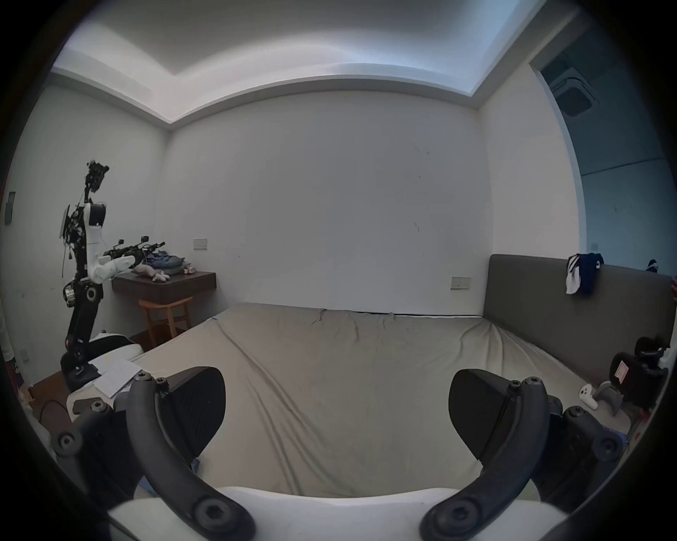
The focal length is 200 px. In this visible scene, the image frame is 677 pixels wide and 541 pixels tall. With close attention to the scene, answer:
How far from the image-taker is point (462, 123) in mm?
1203

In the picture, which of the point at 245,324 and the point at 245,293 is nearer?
the point at 245,324

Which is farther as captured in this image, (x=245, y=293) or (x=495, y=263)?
(x=245, y=293)

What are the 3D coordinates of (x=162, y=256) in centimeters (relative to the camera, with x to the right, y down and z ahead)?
(-146.5, -12.2, 124.7)

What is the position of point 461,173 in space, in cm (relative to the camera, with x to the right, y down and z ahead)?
(96.5, -78.0, 127.4)

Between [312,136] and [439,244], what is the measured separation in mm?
1282

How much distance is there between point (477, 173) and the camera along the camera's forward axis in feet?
4.124

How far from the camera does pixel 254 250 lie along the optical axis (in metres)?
1.478

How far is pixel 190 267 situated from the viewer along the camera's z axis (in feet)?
4.580

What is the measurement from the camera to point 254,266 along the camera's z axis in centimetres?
149.4

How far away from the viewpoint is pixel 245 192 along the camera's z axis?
1.428 meters

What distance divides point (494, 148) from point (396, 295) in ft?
4.884

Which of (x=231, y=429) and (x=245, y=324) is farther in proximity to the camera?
(x=245, y=324)

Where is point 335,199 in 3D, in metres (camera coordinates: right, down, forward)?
(-0.022, -0.520, 1.386)

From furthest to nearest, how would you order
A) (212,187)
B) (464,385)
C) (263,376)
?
(212,187) > (263,376) > (464,385)

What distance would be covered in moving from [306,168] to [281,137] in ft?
1.274

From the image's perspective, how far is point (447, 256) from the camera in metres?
1.364

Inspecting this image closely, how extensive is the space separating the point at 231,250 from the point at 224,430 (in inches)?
55.19

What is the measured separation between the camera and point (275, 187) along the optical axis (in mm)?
1407

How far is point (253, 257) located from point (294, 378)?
1.094 meters

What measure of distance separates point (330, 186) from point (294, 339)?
1058 mm

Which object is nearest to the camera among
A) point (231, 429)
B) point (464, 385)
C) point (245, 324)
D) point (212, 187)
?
point (464, 385)

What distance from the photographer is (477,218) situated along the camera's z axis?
1304mm
